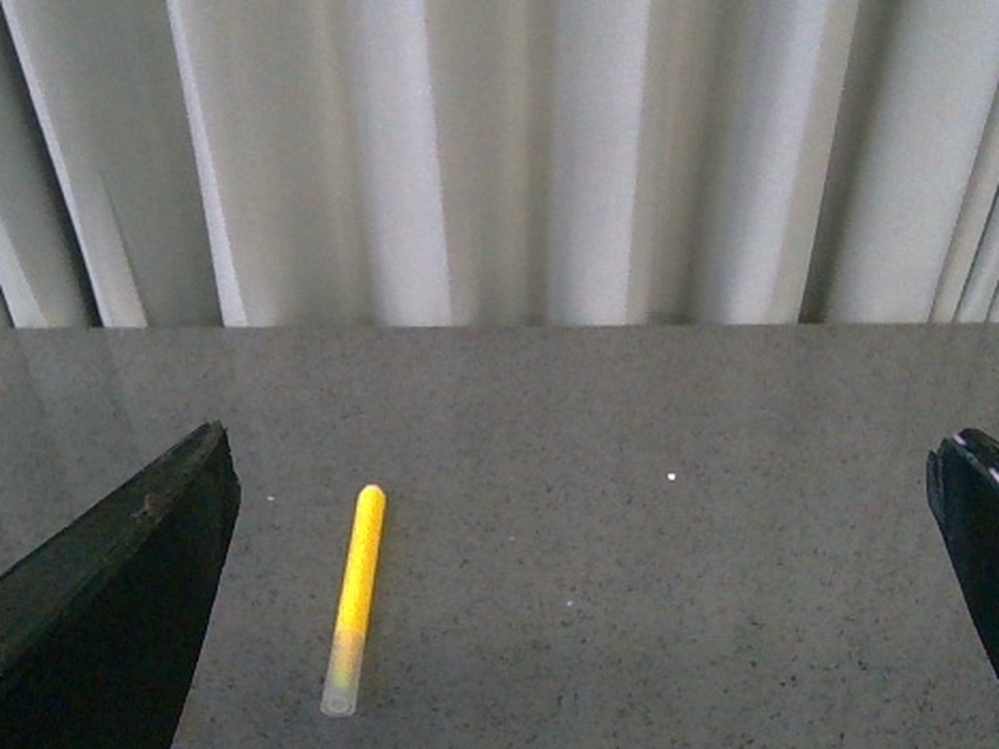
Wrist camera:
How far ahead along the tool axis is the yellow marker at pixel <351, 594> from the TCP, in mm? 214 mm
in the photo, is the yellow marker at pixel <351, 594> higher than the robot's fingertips no
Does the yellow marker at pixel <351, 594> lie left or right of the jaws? left
